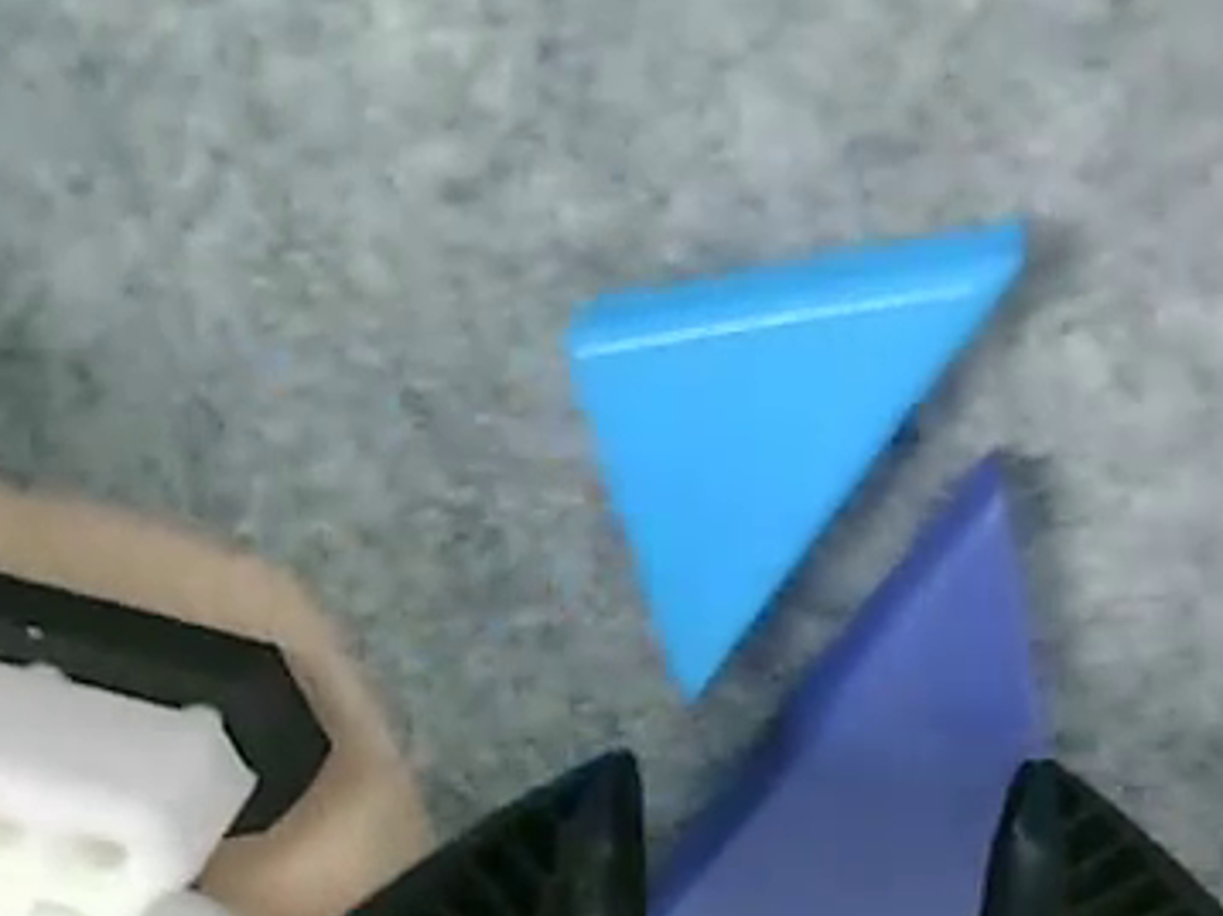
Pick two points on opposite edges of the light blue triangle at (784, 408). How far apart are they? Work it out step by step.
Actual size ≈ 2.3 cm
Opposite edges: (633, 292), (866, 471)
Size in the image = √((866 − 633)² + (471 − 292)²) = 294 px
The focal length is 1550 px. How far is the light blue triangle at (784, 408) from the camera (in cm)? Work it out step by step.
Depth = focal length × actual size ÷ size in the image = 1550 × 2.3 ÷ 294 = 12.1 cm
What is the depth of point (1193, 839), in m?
0.141
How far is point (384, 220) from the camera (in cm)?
11.9
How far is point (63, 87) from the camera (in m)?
0.120
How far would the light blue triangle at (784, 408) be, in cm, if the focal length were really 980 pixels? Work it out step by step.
Depth = focal length × actual size ÷ size in the image = 980 × 2.3 ÷ 294 = 7.7 cm
